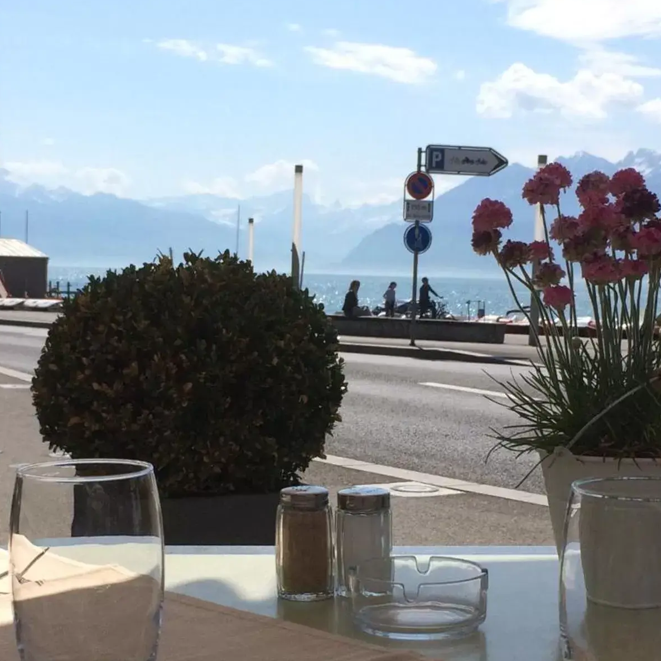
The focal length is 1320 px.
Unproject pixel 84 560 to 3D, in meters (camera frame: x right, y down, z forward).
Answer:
(-0.21, 0.20, 1.11)

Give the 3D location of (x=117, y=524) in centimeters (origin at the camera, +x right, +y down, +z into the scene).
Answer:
(-18, 17, 112)

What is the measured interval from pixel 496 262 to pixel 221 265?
2.20 metres

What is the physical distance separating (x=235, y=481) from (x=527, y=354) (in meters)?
14.9

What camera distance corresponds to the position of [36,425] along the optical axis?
11170mm

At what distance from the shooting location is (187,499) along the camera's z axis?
3.68 metres

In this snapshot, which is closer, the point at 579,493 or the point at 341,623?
the point at 579,493

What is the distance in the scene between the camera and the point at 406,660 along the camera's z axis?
135 centimetres

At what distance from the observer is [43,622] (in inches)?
43.7

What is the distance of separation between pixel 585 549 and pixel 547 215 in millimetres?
1259

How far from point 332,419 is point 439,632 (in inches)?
99.0

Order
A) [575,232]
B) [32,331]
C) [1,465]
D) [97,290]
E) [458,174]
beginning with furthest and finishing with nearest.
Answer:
1. [32,331]
2. [458,174]
3. [1,465]
4. [97,290]
5. [575,232]

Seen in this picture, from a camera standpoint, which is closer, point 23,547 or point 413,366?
point 23,547

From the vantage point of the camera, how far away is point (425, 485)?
26.7 feet

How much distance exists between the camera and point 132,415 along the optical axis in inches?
146

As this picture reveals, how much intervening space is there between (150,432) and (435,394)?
394 inches

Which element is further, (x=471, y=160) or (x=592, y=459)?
(x=471, y=160)

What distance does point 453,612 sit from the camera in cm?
156

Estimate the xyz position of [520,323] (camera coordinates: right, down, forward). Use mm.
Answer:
(4288, -136, 30072)

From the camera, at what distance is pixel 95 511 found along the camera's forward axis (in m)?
1.11

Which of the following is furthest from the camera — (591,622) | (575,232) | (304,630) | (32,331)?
(32,331)

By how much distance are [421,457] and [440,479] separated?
0.98 meters

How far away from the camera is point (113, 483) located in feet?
3.71
